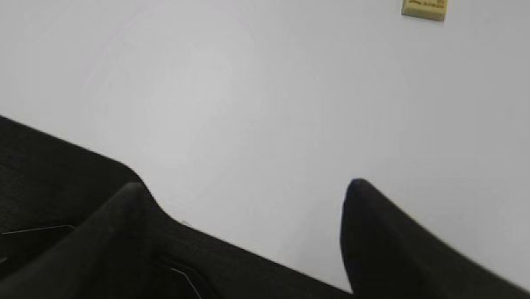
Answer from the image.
<question>Suppose the image is mirrored across its horizontal midline. Is the eraser at 427,3 then right or left of centre?</question>
<answer>right</answer>
<question>If this photo were placed immediately to the left of another photo, would the eraser at 427,3 be closer to the join than to this photo's outer edge?</question>
<answer>yes</answer>
